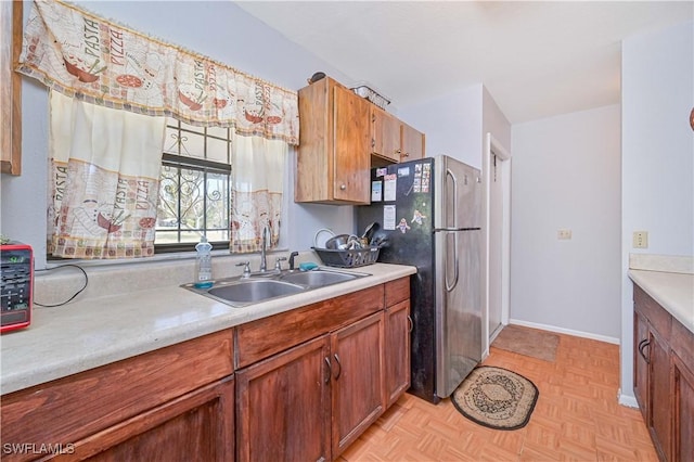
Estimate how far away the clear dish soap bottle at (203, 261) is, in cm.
149.1
